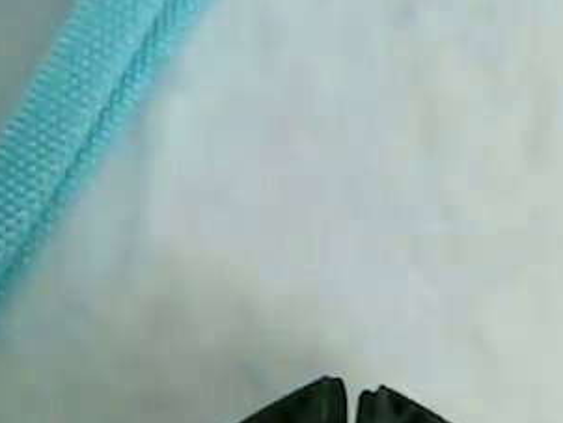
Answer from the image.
Give me the range from the camera to point (10, 187). Use cm.
approx. 16.3 centimeters
What is the true 3D distance from point (534, 420) to the pouch near (56, 127)? Use cm.
approx. 10.5 centimeters
what is distance between point (10, 187) and point (185, 347)
Use cm.
approx. 4.4 centimeters
